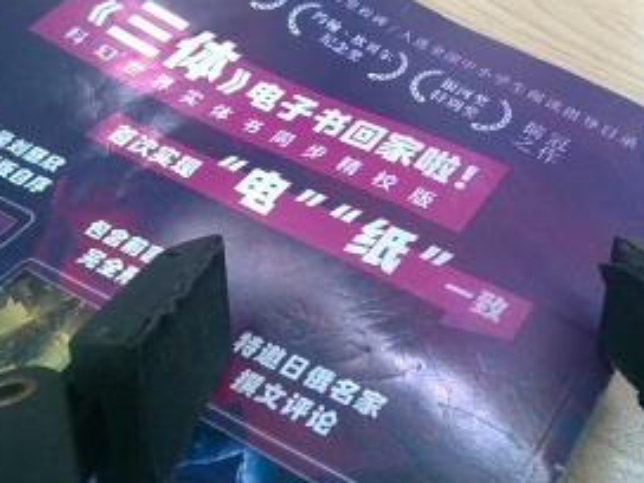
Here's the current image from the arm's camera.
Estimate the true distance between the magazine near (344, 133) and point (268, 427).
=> Estimated: 72 millimeters.
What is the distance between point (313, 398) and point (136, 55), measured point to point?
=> It's about 106 millimeters.
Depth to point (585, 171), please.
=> Roughly 119 millimeters.
